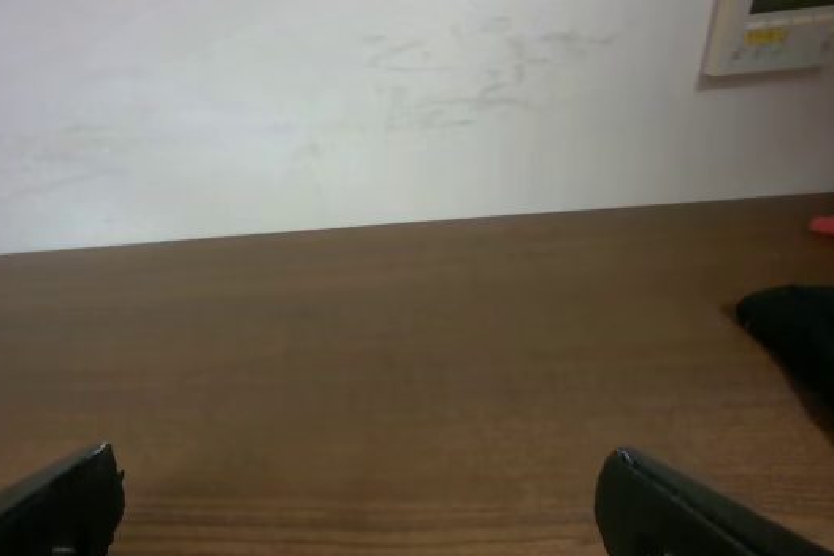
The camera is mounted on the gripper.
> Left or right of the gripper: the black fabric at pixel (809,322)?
right
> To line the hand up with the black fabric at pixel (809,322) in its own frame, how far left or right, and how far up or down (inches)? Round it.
right: 12 / down: 4
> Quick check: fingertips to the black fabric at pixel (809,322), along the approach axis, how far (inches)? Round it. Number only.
9
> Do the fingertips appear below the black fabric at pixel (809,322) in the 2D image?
yes
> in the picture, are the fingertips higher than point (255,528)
yes
